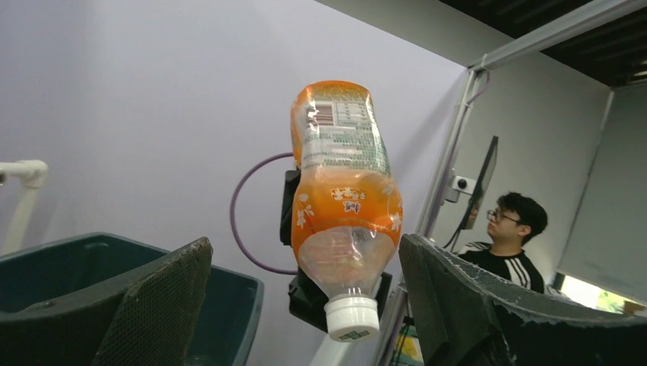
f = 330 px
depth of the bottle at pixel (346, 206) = 20 cm.
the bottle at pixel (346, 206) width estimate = 7 cm.
